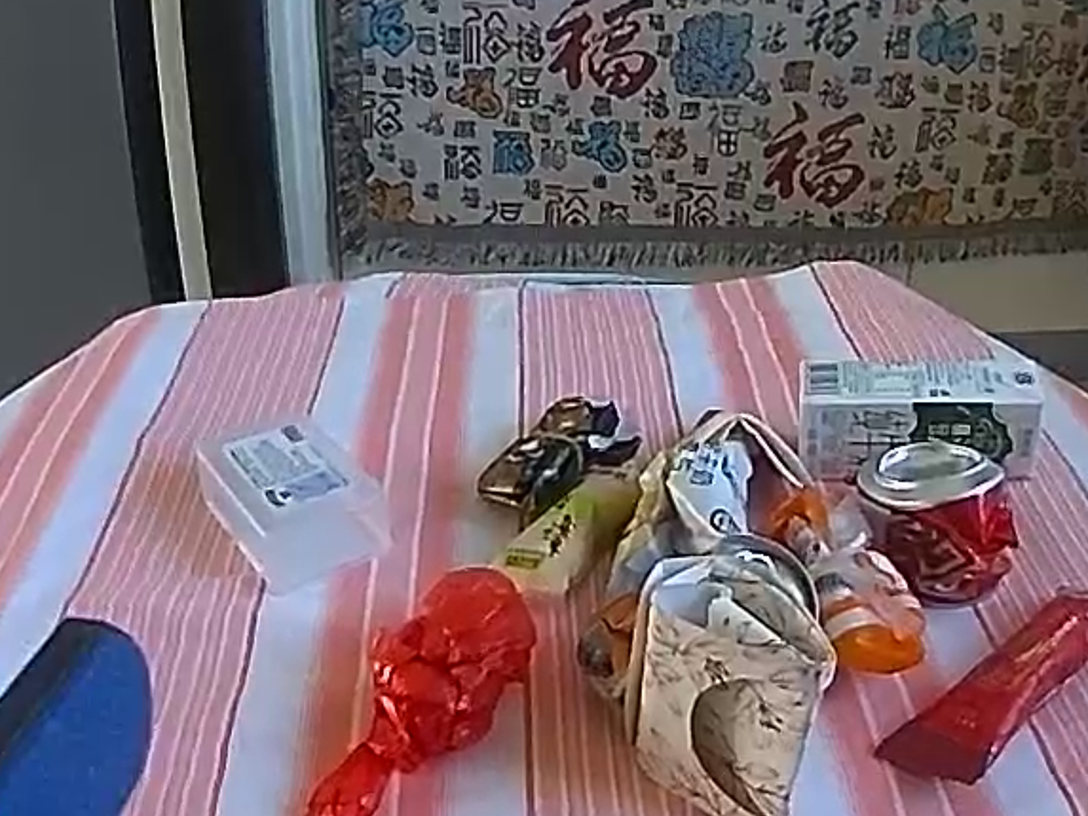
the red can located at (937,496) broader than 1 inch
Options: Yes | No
Yes
